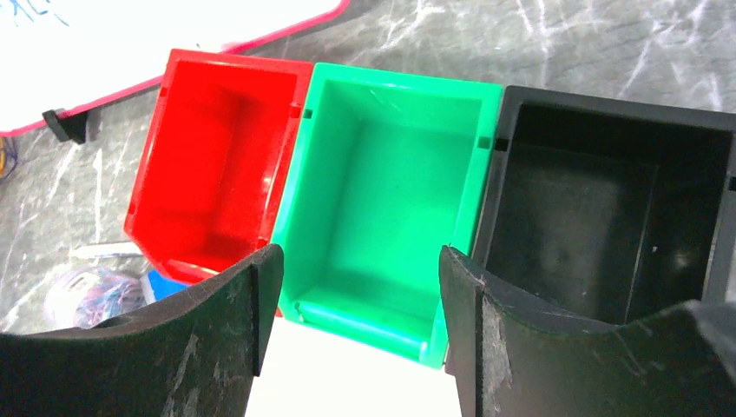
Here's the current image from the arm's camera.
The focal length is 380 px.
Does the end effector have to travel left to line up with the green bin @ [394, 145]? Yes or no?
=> no
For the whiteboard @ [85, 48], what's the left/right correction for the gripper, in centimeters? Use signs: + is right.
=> -24.6
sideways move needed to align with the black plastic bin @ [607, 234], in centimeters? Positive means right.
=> +16.7
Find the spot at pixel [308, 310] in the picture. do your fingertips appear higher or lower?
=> higher
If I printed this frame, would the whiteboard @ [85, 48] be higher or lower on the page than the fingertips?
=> higher
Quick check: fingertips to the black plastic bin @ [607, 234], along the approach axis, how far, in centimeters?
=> 7.2
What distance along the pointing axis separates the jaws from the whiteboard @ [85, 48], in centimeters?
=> 23.0
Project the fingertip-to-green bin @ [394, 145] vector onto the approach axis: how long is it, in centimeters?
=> 15.3
